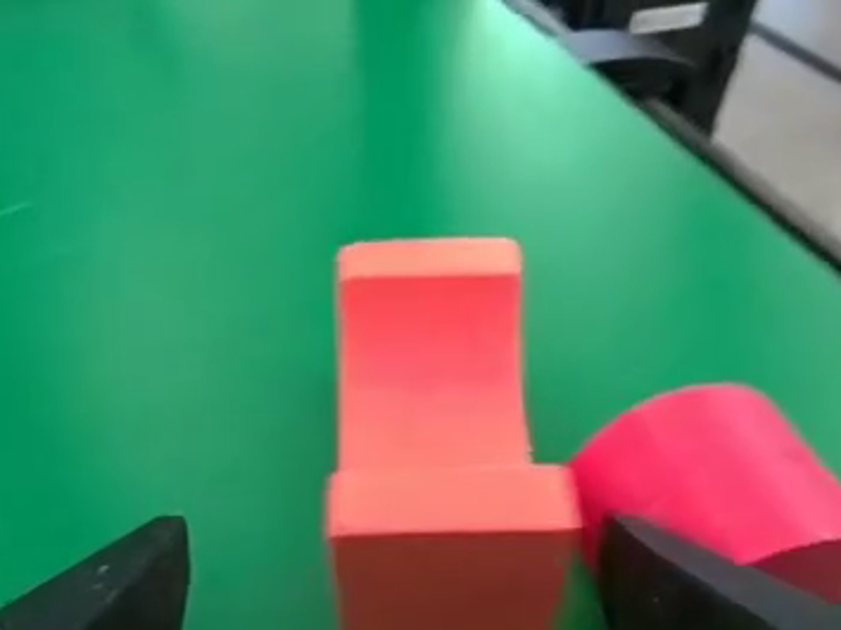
Horizontally, the red half-round block located at (699,462) is offset from the gripper to the right.
The in-plane displacement between the gripper axis and the red arch block located at (450,517) amounts to 5 millimeters right and 15 millimeters up.
The up/down move of the end effector in its own frame that lines it up with the red half-round block located at (699,462) is 16 millimeters up.
